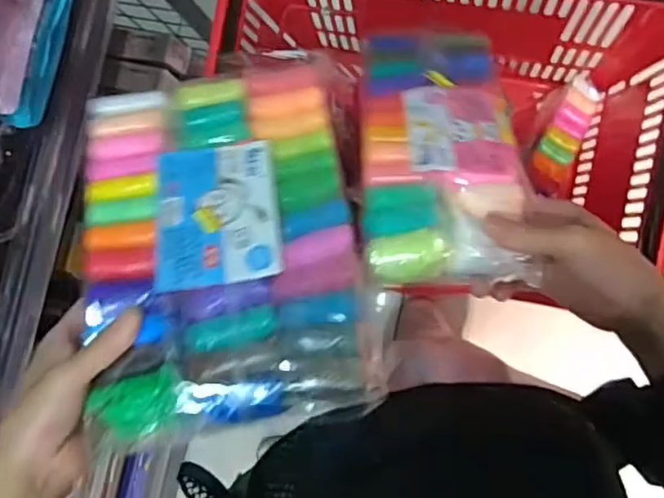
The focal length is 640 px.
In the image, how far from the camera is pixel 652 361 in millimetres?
418

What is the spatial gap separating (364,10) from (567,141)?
0.28 meters

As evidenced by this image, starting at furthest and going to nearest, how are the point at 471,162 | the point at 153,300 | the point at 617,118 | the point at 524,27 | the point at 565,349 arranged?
1. the point at 565,349
2. the point at 617,118
3. the point at 524,27
4. the point at 471,162
5. the point at 153,300

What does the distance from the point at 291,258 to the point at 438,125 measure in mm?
159

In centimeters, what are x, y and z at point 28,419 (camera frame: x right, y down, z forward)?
(-18.4, 10.3, 38.8)

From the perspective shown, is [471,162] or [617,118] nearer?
[471,162]

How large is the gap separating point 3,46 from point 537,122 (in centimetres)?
59.7

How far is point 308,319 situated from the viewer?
0.39 m

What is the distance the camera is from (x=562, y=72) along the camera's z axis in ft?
2.70

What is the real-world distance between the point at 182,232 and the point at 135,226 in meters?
0.05

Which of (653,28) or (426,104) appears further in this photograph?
(653,28)

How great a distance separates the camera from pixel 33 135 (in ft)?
2.18

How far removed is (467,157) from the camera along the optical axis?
46.3 cm

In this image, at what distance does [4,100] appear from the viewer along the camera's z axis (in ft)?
1.96

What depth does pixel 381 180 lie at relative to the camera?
466 mm

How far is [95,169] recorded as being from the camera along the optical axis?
1.558 feet

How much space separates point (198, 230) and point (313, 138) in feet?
0.36

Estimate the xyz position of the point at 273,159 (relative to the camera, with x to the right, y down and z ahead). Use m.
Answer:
(-0.042, -0.064, 0.461)

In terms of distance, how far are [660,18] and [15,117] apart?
0.72 m

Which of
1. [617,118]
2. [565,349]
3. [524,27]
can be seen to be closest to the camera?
[524,27]

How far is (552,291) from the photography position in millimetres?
449

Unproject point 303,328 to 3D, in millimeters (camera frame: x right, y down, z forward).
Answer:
(-17, 48, 389)

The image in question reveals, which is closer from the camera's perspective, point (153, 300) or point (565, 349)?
point (153, 300)
